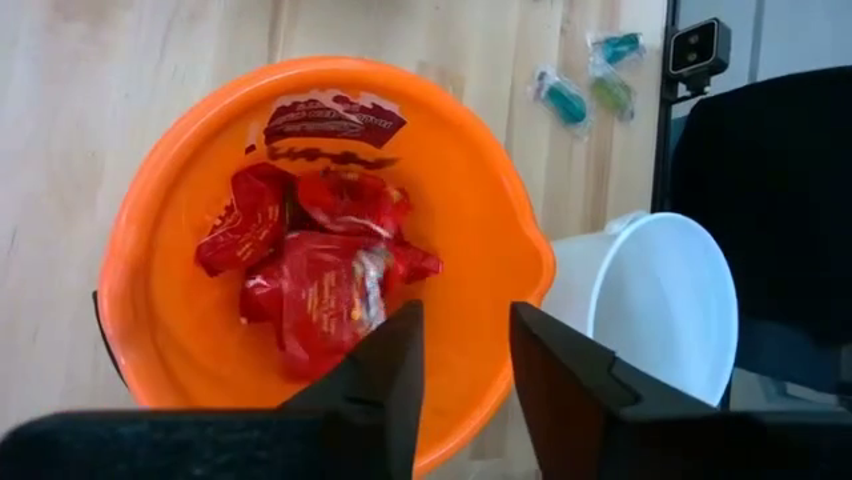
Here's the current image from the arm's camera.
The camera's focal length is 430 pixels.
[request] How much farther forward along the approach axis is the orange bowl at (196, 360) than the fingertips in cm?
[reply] Around 4.6 cm.
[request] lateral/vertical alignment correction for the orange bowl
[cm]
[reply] 10.3 cm to the left; 4.6 cm down.
